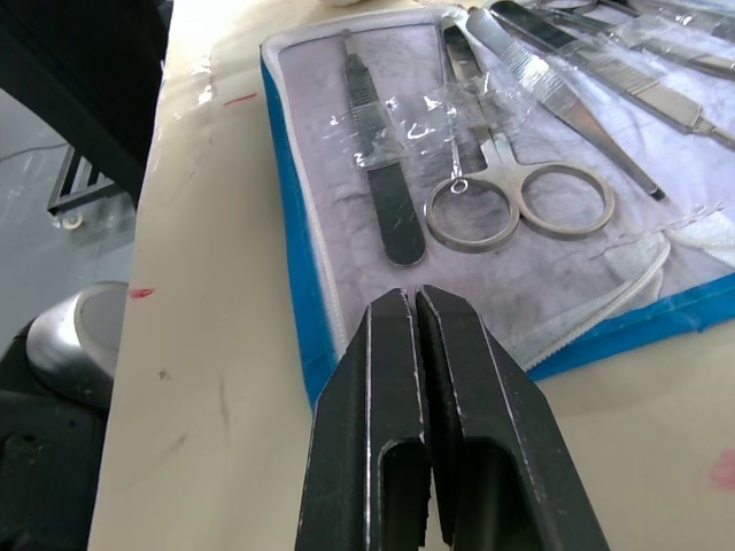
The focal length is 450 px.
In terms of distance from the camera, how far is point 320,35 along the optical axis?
186mm

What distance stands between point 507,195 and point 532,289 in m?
0.029

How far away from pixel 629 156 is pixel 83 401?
29.5 cm

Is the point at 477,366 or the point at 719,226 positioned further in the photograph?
the point at 719,226

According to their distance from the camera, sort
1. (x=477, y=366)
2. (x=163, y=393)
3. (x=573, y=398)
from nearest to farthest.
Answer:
1. (x=477, y=366)
2. (x=573, y=398)
3. (x=163, y=393)

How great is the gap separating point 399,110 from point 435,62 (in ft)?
0.105

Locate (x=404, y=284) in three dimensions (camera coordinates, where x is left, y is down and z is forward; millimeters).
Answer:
(-9, 3, 108)

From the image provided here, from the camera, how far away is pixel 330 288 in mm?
111

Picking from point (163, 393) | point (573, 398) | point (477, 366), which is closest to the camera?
point (477, 366)

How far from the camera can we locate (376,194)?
126 mm

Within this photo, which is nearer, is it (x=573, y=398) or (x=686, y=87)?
(x=573, y=398)

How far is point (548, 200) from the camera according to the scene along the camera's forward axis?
0.117 meters

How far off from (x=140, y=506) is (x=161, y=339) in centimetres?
4.6

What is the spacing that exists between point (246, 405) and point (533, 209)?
88 millimetres

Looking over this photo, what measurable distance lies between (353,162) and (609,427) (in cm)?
9.5

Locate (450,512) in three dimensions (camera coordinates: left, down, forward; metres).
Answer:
(-0.012, 0.033, 0.061)

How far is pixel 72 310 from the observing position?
0.277 m

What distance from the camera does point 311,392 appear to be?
104 millimetres

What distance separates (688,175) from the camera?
11.0cm

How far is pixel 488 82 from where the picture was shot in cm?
15.3

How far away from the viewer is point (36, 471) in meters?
0.194

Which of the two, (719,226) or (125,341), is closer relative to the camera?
(719,226)

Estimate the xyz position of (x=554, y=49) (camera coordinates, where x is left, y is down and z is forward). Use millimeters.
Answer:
(-66, -77, 155)
